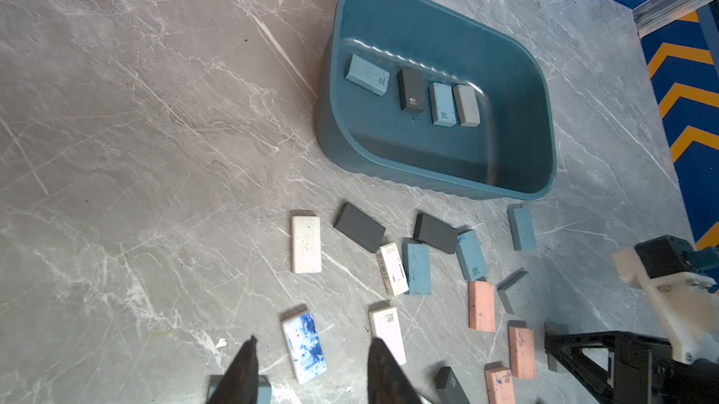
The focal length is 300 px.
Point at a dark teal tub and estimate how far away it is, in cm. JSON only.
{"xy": [495, 159], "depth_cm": 35.3}
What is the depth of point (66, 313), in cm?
20.1
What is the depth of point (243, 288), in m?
0.240
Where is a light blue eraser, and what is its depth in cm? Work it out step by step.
Position in the image: (441, 91)
Edge pixels: (440, 83), (445, 126)
Size in pixels = sqrt((445 - 440)^2 + (126 - 83)^2) = 43 px
Actual size ≈ 4.8 cm
Distance from the camera = focal length * actual size / size in pixels = 300 * 4.8 / 43 = 33.5 cm
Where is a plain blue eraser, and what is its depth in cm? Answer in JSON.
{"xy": [519, 215], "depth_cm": 34.7}
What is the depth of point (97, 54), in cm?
24.1
